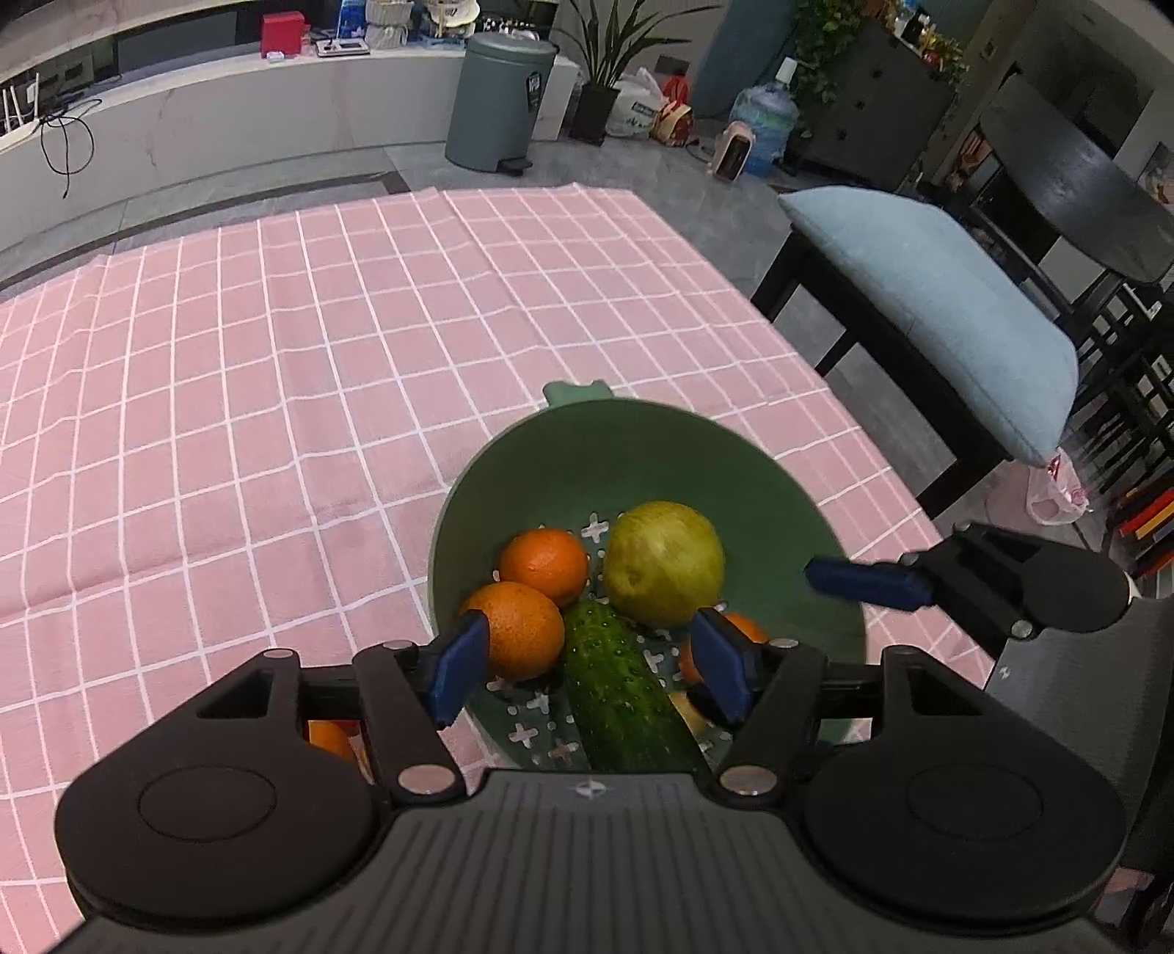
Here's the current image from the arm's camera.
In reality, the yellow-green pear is 5.8cm wide.
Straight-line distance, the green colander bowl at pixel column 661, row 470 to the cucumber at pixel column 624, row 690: 13.3cm.
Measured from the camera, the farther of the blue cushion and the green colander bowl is the blue cushion.
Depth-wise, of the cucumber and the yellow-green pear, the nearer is the cucumber.
